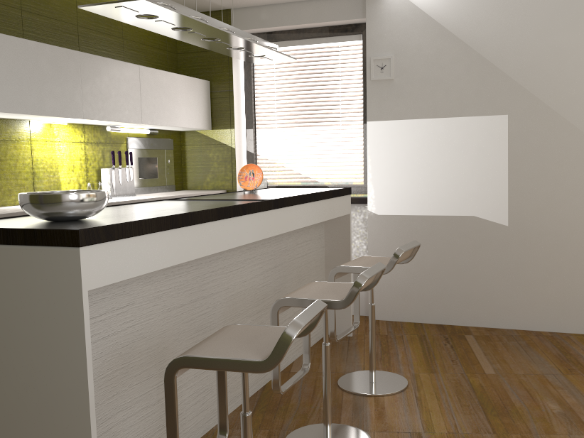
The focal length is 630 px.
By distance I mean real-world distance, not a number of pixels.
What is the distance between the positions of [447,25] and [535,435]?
312cm

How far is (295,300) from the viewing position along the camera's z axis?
8.95 ft

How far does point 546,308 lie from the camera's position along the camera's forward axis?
4719mm

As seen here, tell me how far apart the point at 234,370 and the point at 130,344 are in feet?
2.63

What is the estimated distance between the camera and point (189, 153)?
5871 mm

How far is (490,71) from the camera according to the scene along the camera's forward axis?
4.72 meters

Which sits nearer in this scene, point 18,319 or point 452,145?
point 18,319

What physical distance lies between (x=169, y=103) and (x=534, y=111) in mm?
2819

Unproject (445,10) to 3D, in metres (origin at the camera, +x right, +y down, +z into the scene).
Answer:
(1.17, -1.59, 4.80)

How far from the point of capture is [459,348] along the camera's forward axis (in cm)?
437

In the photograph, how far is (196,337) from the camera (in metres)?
3.02

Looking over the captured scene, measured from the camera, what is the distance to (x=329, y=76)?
5504 millimetres

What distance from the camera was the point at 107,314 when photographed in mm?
2409

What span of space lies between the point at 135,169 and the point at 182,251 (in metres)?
2.89

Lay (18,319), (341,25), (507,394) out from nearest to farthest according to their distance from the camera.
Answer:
(18,319) < (507,394) < (341,25)

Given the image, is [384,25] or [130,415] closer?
[130,415]

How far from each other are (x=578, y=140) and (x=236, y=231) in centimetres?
291

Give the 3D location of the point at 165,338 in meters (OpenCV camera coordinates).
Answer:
(-0.55, 0.53, 2.78)

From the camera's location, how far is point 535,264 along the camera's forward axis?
186 inches

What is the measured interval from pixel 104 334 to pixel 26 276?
0.45 metres

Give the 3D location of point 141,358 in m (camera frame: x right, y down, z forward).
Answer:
(-0.62, 0.58, 2.61)

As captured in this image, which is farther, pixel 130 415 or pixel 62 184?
pixel 62 184

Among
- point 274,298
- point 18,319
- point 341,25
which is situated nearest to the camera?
point 18,319
